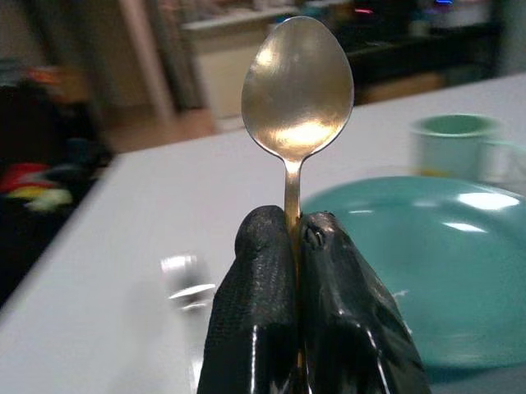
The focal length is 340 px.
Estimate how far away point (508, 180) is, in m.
0.336
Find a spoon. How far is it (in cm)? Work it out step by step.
Location: (296, 85)
Endpoints: (242, 112), (327, 145)
Size in the image = √((327 − 242)² + (145 − 112)²) = 91 px
Actual size ≈ 3.4 cm
Depth = focal length × actual size / size in the image = 340 × 3.4 / 91 = 12.7 cm
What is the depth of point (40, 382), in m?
0.242
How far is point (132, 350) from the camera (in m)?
0.251
